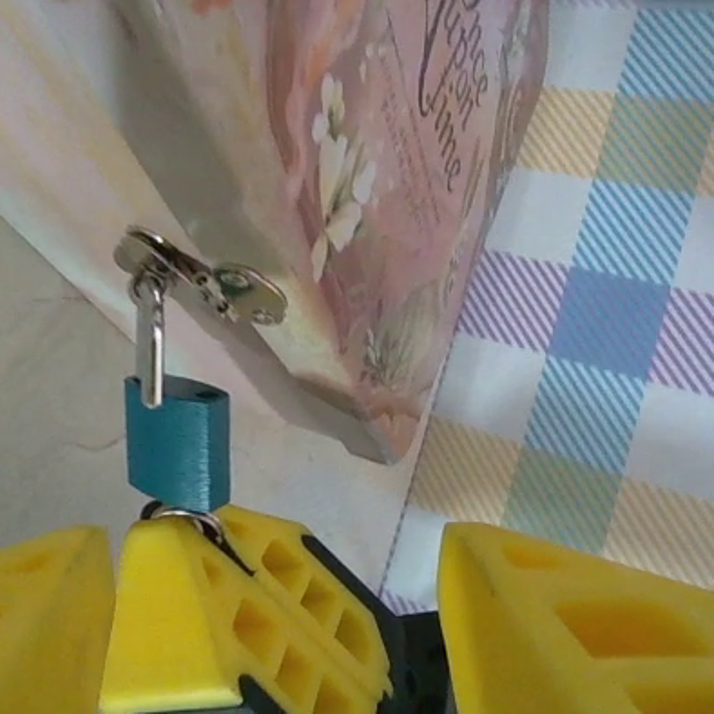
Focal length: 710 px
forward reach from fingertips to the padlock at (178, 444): 4.7 cm
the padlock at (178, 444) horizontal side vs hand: left
